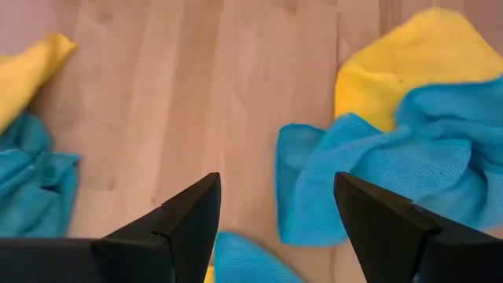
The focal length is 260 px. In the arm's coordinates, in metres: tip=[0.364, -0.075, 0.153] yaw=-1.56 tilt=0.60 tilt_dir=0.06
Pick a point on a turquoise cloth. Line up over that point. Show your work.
Turquoise cloth: at (37, 170)
Where the gripper would land: (269, 200)
Gap right in the image ≈ -0.238 m
Gap up in the image ≈ 0.029 m
Image right, in the arm's axes = (cos(yaw), sin(yaw)) = (cos(-1.56), sin(-1.56)) = (0.011, -1.000)
Image up, in the arm's axes = (-sin(yaw), cos(yaw)) = (1.000, 0.011)
Move = gap right × image right + gap up × image up = -0.238 × (0.011, -1.000) + 0.029 × (1.000, 0.011) = (0.026, 0.238) m
Target = tip + move = (0.364, -0.075) + (0.026, 0.238) = (0.390, 0.163) m
Distance to move = √(0.026² + 0.238²) = 0.239 m
Lined up before the move (within 0.02 m)? 0.239 ≥ 0.02, so no
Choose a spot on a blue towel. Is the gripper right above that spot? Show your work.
Blue towel: at (434, 160)
Where the gripper would land: (269, 200)
Gap right in the image ≈ 0.129 m
Gap up in the image ≈ 0.028 m
Image right, in the arm's axes = (cos(yaw), sin(yaw)) = (cos(-1.56), sin(-1.56)) = (0.011, -1.000)
Image up, in the arm's axes = (-sin(yaw), cos(yaw)) = (1.000, 0.011)
Move = gap right × image right + gap up × image up = 0.129 × (0.011, -1.000) + 0.028 × (1.000, 0.011) = (0.029, -0.129) m
Target = tip + move = (0.364, -0.075) + (0.029, -0.129) = (0.393, -0.204) m
Distance to move = √(0.029² + (-0.129)²) = 0.132 m
Lined up (within 0.02 m)? 0.132 ≥ 0.02, so no
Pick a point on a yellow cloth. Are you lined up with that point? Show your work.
Yellow cloth: at (434, 51)
Where the gripper would land: (269, 200)
Gap right in the image ≈ 0.182 m
Gap up in the image ≈ 0.156 m
Image right, in the arm's axes = (cos(yaw), sin(yaw)) = (cos(-1.56), sin(-1.56)) = (0.011, -1.000)
Image up, in the arm's axes = (-sin(yaw), cos(yaw)) = (1.000, 0.011)
Move = gap right × image right + gap up × image up = 0.182 × (0.011, -1.000) + 0.156 × (1.000, 0.011) = (0.158, -0.180) m
Target = tip + move = (0.364, -0.075) + (0.158, -0.180) = (0.522, -0.255) m
Distance to move = √(0.158² + (-0.180)²) = 0.240 m
Lined up (within 0.02 m)? 0.240 ≥ 0.02, so no
